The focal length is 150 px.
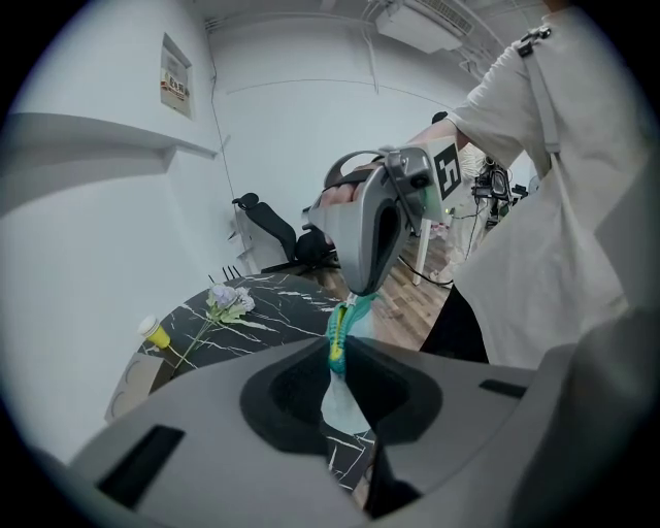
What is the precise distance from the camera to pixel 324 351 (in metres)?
0.096

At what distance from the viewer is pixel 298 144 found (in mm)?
1358

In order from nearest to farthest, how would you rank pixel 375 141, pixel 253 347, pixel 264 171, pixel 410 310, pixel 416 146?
pixel 416 146 → pixel 253 347 → pixel 410 310 → pixel 264 171 → pixel 375 141

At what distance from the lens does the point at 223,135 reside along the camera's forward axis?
1.075 m

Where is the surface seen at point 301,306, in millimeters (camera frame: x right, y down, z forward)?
(-95, 133, 448)

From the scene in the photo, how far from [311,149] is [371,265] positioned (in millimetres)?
1770

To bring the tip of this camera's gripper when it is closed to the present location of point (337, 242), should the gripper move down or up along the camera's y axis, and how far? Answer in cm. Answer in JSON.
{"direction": "up", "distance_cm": 7.0}

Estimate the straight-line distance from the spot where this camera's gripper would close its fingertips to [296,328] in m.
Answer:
0.315

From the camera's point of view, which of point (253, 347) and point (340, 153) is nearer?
point (253, 347)

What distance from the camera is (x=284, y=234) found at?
4.753 feet

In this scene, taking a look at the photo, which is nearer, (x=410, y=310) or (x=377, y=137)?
(x=410, y=310)

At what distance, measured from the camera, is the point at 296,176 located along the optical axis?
4.968ft

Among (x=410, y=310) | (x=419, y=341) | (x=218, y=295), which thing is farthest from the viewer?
(x=410, y=310)

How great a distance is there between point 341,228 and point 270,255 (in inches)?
71.75

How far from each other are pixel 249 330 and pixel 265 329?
5.1 centimetres

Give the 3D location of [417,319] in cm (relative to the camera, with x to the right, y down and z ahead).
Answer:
(70.1, 48.0, 117.5)

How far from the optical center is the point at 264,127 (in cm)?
117.5

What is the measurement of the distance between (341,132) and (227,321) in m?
1.907

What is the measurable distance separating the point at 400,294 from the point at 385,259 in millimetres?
1475

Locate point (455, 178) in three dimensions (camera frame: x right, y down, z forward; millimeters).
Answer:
(140, -96, 140)

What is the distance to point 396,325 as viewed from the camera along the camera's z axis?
1158 mm

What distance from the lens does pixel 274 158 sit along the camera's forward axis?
1.359m

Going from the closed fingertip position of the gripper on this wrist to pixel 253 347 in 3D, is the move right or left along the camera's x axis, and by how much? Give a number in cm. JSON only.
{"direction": "left", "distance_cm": 21.1}

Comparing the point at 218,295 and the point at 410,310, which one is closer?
the point at 218,295

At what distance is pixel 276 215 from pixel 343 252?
66.72 inches

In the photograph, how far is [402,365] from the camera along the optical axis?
63 millimetres

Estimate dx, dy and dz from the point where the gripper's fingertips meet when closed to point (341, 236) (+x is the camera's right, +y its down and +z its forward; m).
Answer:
(-0.001, -0.075, 0.018)
